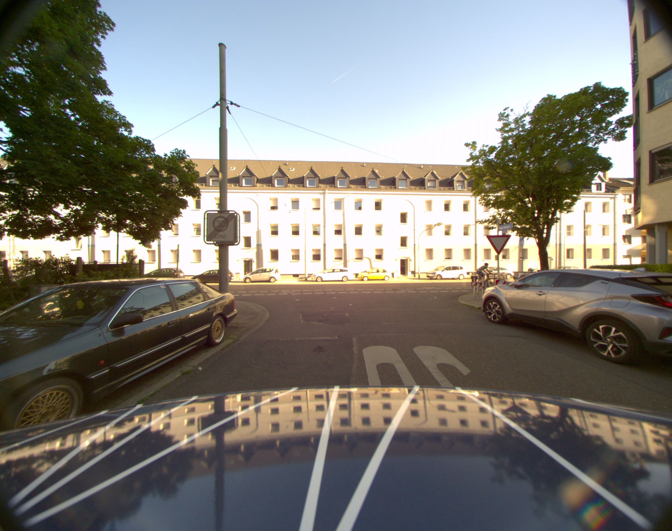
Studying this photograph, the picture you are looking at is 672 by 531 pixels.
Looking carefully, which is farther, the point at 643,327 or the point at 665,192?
the point at 665,192

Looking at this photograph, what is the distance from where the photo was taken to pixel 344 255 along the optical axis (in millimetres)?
29421

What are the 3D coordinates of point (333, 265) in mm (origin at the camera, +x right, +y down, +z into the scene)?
(-462, -362, 28830)

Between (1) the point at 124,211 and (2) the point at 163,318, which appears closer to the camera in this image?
(2) the point at 163,318

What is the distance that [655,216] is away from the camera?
28.3 feet

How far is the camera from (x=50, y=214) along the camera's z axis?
8.56 metres

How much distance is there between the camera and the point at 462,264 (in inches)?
1186

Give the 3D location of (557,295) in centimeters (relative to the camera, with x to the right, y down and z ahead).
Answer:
(450, 56, 483)

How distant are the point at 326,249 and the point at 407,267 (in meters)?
10.6

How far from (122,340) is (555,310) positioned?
23.6ft

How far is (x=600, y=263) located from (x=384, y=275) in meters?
30.5

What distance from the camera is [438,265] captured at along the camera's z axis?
2988cm

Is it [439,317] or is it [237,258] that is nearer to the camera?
[439,317]

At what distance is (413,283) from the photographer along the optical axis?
2171cm

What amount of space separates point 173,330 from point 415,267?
1137 inches

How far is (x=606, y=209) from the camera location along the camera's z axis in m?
31.9

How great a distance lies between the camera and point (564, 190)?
10934 mm

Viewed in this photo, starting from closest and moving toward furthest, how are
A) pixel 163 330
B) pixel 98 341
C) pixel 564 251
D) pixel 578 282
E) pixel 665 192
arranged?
pixel 98 341, pixel 163 330, pixel 578 282, pixel 665 192, pixel 564 251

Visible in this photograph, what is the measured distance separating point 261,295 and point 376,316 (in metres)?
8.24

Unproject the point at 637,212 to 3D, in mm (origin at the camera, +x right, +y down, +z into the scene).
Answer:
(12378, -2306, 9727)

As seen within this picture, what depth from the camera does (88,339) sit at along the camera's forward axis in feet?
8.53

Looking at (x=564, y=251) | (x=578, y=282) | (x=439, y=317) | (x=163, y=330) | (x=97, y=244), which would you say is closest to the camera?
(x=163, y=330)

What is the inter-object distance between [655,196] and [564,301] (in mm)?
8821
